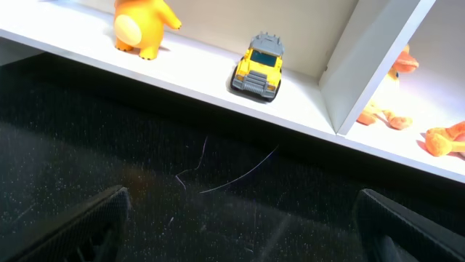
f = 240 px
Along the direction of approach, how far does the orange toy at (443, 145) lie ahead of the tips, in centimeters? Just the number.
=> 21.9
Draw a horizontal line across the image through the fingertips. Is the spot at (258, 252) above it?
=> no
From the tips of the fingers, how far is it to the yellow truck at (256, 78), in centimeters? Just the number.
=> 22.3
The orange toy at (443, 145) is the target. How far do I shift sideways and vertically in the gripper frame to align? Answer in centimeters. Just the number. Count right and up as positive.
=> [27.5, -8.1]
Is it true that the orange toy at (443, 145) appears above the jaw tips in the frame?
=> yes
